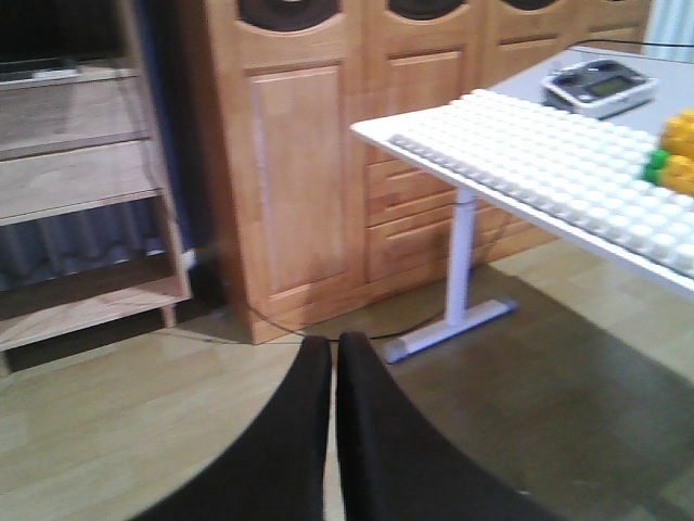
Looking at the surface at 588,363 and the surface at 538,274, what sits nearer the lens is the surface at 588,363.
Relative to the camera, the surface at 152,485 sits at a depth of 1.16 m.
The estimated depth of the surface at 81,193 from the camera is 1.33 m.
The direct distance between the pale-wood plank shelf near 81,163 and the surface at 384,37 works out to 0.79 m.
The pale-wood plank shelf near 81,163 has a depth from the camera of 1.30 m.
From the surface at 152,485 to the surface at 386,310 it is 0.81 m.
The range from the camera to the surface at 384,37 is 1.30 m.
